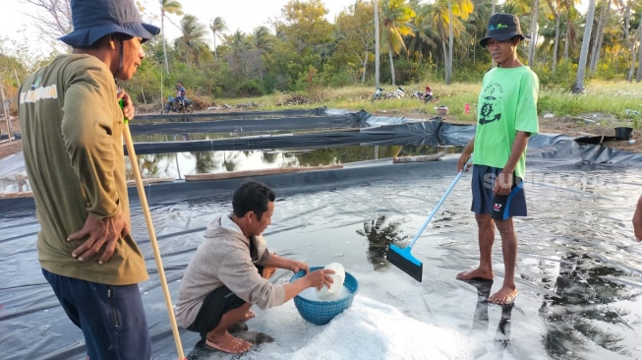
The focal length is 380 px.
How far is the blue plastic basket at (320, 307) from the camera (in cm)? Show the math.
Edges: (290, 280), (357, 280)
Physical size ≈ 34.4 cm
Size in the image = 357 − 290 = 67 px
Depth = focal length × physical size ÷ size in the image = 380 × 34.4 ÷ 67 = 195.1 cm
